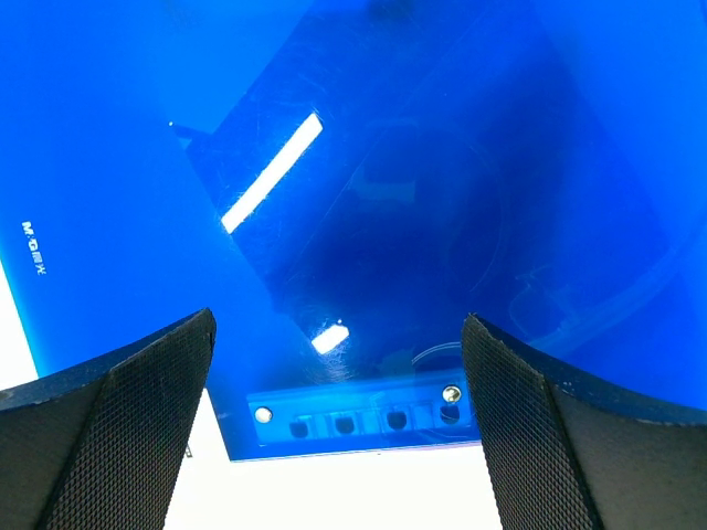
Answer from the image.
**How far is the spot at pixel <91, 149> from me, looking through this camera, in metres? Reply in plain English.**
About 0.184 m.

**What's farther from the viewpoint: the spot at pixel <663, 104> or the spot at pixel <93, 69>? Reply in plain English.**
The spot at pixel <93, 69> is farther.

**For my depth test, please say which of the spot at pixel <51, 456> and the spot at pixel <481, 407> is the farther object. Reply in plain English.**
That's the spot at pixel <481, 407>.

